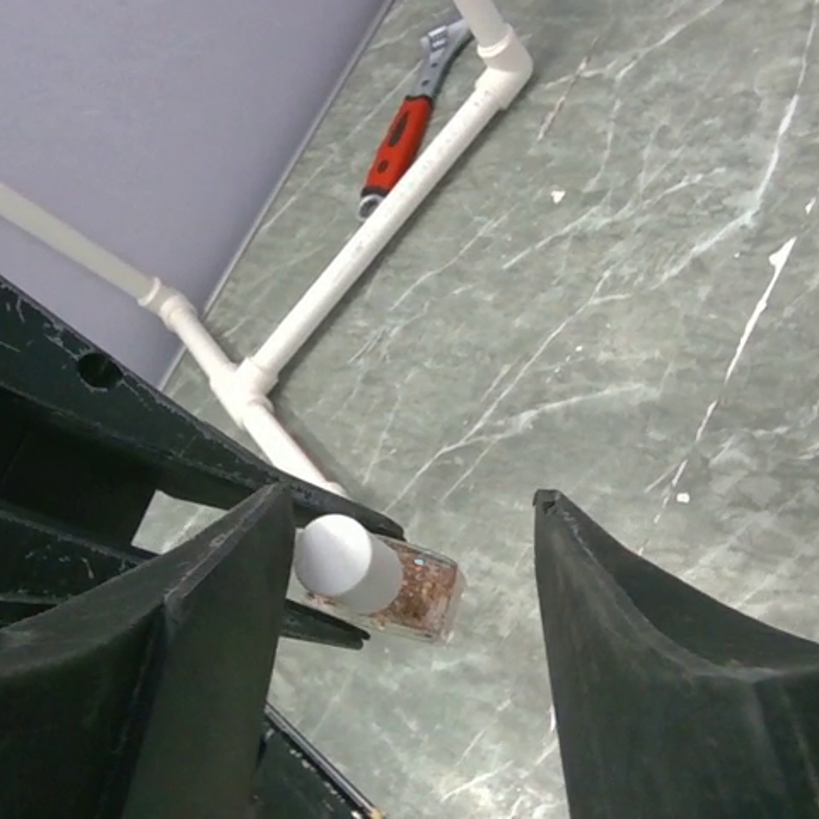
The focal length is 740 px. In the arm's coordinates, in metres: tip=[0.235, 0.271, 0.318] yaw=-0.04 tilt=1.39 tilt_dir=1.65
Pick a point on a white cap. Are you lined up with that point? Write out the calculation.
White cap: pixel (345, 562)
Going straight down, the gripper lands at: (745, 680)
Gap right in the image ≈ -0.014 m
Gap up in the image ≈ -0.012 m (measured parallel to the ground, though from here the point appears above the landing spot)
Image right, in the arm's axes = (cos(yaw), sin(yaw)) = (cos(-0.04), sin(-0.04)) = (0.999, -0.040)
Image up, in the arm's axes = (-sin(yaw), cos(yaw)) = (0.040, 0.999)
Move = gap right · image right + gap up · image up = -0.014 · (0.999, -0.040) + (-0.012) · (0.040, 0.999) = (-0.014, -0.011) m
New position = tip + move = (0.235, 0.271) + (-0.014, -0.011) = (0.221, 0.260) m
Length of the move = √((-0.014)² + (-0.011)²) = 0.018 m
Lined up (within 0.02 m)? 0.018 < 0.02, so yes
